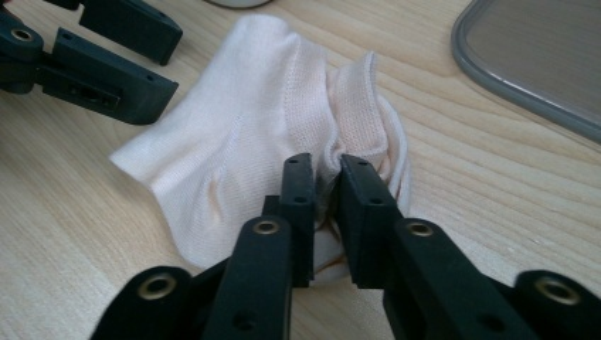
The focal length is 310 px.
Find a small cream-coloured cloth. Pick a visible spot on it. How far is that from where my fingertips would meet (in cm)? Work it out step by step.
Where the fingertips would meet: at (324, 187), depth ≈ 11.2 cm
Small cream-coloured cloth: at (270, 108), depth ≈ 10.6 cm
Ahead = object depth - fingertip depth = 10.6 - 11.2 = -0.6 cm
Right of the fingertips ≈ -1.9 cm
Down from the fingertips ≈ -2.8 cm
Distance = √(ahead² + right² + down²) = √((-0.6)² + (-1.9)² + (-2.8)²) = 3.4 cm
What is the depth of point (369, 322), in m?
0.100
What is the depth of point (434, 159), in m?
0.130
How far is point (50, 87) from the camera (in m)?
0.102
